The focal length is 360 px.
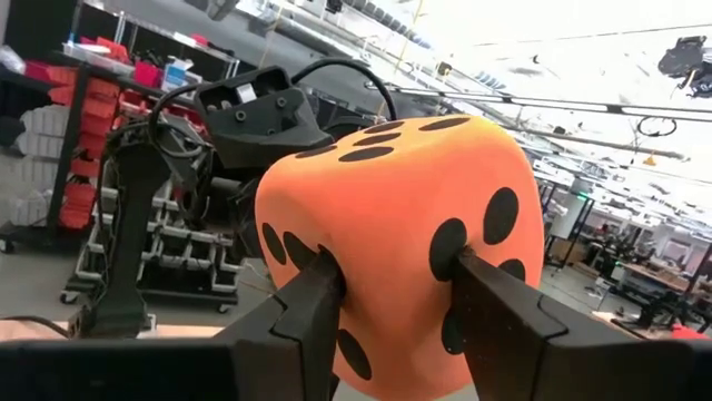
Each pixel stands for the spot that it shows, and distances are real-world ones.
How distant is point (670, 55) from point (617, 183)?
1686 millimetres

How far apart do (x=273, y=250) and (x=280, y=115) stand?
109 mm

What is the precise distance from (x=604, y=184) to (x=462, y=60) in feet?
8.727

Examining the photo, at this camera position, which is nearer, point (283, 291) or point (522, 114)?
point (283, 291)

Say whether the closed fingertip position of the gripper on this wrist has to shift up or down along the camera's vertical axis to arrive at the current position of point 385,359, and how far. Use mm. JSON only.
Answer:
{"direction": "down", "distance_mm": 24}

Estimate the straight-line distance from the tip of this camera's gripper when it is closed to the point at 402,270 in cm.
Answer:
1.8

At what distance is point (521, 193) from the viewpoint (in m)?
0.115

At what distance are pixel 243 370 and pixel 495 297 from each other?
0.176ft

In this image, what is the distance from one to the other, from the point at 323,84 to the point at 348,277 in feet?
15.703

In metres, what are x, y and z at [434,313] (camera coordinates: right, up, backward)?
(0.021, -0.030, -0.096)

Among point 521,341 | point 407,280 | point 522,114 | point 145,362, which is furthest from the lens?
point 522,114

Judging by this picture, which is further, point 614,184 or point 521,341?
point 614,184

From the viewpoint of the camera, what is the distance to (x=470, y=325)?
86 millimetres

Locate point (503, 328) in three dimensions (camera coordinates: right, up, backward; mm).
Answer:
(29, -25, -70)

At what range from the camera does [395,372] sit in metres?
0.100

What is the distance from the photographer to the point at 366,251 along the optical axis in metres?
0.091

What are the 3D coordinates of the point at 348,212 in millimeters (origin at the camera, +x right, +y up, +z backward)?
(-2, -2, -93)

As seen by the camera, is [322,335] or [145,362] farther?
[322,335]

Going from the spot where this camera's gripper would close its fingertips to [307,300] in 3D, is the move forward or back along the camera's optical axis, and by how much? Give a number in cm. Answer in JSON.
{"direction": "back", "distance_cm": 3.8}

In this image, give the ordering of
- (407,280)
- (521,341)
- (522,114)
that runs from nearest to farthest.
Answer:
(521,341), (407,280), (522,114)

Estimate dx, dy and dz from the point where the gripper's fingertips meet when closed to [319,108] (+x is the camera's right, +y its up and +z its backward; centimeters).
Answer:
(-50.0, 124.1, -456.3)

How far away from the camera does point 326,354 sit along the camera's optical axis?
79mm

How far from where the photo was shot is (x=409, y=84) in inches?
216.17

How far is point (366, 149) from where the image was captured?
10.9 centimetres

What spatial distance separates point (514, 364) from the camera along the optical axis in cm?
6.7

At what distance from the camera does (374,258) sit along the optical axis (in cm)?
9.1
